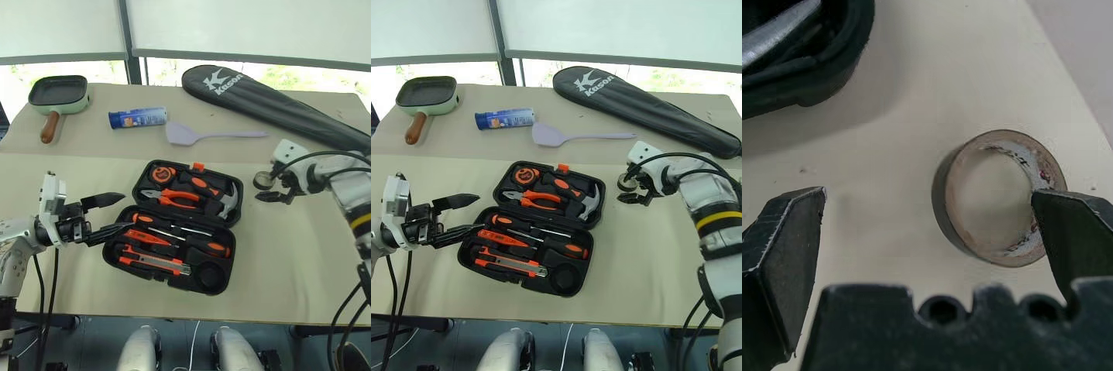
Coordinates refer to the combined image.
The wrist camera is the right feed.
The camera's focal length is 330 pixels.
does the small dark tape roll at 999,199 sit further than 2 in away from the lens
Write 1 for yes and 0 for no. 1
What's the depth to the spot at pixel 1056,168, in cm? about 14.0 cm
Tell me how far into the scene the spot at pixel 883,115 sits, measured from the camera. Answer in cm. about 12.7 cm
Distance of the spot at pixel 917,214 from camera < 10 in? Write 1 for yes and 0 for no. 1
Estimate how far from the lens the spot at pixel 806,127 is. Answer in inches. about 4.6 in
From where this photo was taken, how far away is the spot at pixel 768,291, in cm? about 5.9 cm
